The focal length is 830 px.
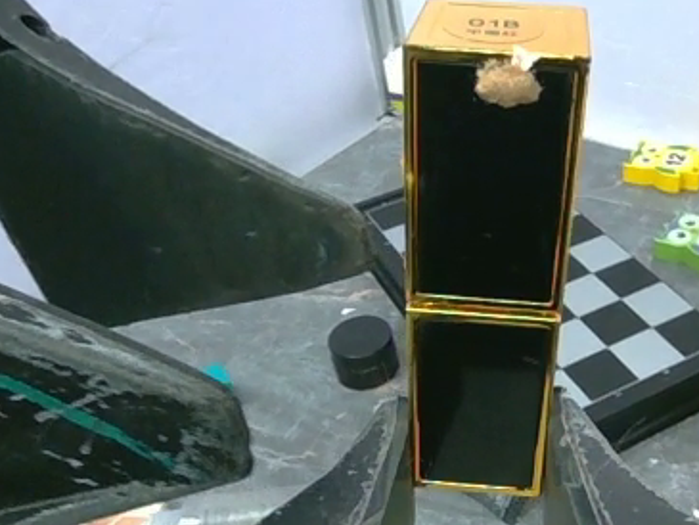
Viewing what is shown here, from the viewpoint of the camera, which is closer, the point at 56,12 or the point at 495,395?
the point at 495,395

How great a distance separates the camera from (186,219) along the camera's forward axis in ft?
0.585

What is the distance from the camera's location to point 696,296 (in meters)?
0.590

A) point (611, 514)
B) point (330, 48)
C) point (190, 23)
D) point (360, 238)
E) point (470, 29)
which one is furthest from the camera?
point (330, 48)

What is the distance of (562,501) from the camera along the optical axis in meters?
0.098

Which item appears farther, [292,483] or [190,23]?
[190,23]

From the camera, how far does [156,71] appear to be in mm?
798

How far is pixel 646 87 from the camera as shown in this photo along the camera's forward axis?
76.3cm

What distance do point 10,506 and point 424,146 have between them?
7.3cm

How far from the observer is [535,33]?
0.341 ft

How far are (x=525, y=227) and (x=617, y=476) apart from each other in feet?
0.114

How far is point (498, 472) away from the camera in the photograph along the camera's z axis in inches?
5.18

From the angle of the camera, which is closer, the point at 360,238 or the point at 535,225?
the point at 535,225

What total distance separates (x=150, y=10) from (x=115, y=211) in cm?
63.8

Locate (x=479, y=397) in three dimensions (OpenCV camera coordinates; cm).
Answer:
(2.0, 2.1, 12.6)

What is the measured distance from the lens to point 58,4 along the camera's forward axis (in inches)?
28.39

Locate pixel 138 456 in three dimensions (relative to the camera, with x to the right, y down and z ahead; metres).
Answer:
(-0.026, 0.025, 0.111)

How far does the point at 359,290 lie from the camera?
68.1 cm

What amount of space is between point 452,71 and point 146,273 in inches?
4.13

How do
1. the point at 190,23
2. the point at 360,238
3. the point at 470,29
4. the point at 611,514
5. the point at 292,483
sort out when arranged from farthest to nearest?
the point at 190,23
the point at 292,483
the point at 360,238
the point at 470,29
the point at 611,514

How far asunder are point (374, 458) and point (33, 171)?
108mm

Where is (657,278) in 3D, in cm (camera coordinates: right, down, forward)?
(21.7, 1.1, 55.7)

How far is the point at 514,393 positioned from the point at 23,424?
0.219 feet
